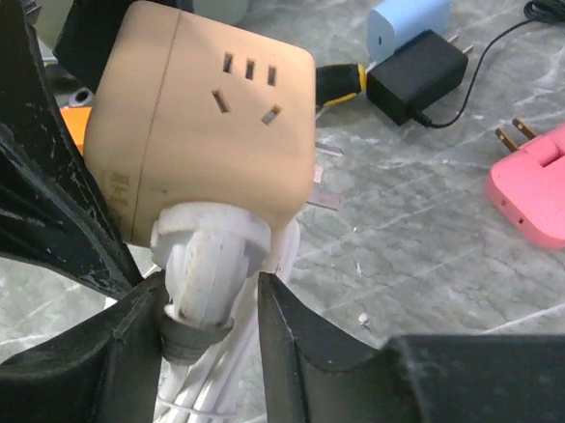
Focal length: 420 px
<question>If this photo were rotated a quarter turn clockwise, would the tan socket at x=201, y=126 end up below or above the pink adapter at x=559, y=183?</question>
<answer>Above.</answer>
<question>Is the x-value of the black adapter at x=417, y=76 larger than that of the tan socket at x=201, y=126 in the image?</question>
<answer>Yes.</answer>
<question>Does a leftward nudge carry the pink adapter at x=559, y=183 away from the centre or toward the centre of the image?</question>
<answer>Toward the centre.</answer>
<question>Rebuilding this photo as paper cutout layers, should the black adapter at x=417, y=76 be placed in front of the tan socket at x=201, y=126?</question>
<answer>No.</answer>
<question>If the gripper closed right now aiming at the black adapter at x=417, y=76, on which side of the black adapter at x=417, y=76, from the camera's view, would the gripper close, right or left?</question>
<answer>Left.</answer>
